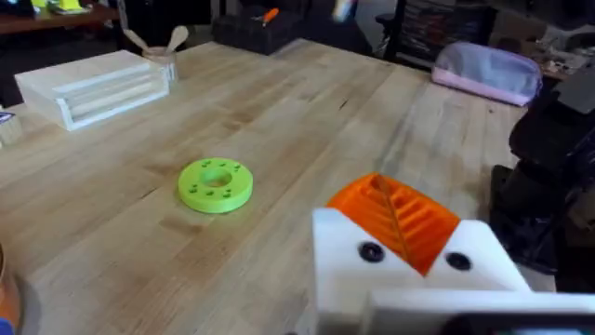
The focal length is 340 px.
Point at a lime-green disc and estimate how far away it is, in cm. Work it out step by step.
Pixel: (216, 178)
Edge pixels: (178, 185), (252, 185)
Size in the image = 252 − 178 = 74 px
Actual size ≈ 8.6 cm
Distance from the camera = focal length × actual size ÷ size in the image = 340 × 8.6 ÷ 74 = 39.5 cm
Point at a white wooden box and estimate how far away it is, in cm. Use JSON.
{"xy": [89, 88], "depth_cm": 51.2}
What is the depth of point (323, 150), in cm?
52.8
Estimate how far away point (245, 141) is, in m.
0.52
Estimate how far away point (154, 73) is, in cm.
59.2
